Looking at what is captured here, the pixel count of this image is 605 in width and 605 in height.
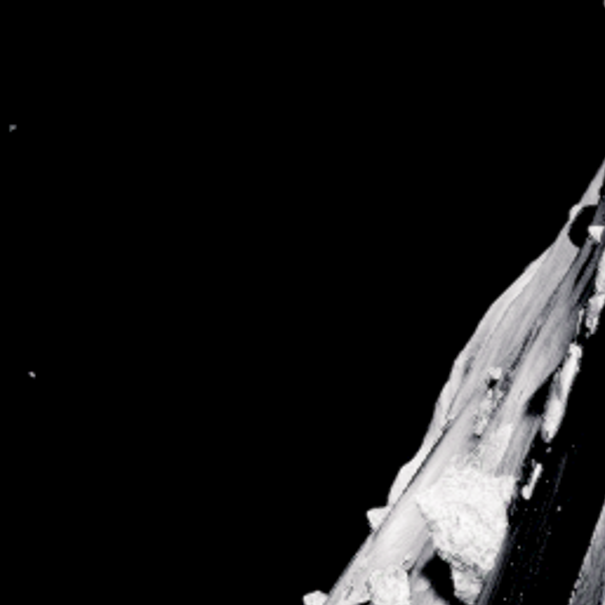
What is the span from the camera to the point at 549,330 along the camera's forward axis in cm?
2865

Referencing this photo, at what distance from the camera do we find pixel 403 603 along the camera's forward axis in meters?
25.5

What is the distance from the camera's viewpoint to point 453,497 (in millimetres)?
19230

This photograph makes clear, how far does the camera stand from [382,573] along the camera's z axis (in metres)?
27.2

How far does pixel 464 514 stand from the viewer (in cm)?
1857

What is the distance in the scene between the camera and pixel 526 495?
578 inches

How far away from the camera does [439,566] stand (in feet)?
82.4

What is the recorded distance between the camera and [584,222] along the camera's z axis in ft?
181
